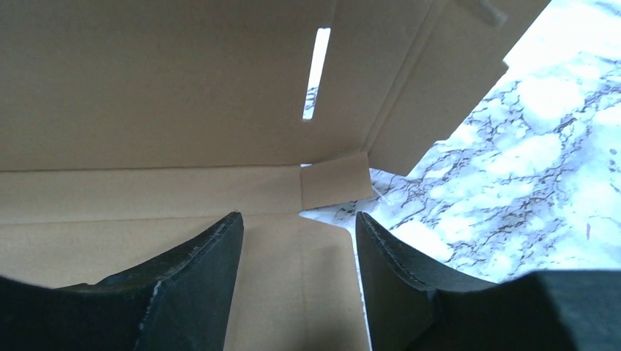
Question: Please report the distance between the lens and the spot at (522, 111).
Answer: Around 0.24 m.

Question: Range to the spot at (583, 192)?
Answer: Around 0.21 m.

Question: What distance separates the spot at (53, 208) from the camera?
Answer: Around 0.15 m.

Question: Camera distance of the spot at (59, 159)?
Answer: Around 0.15 m.

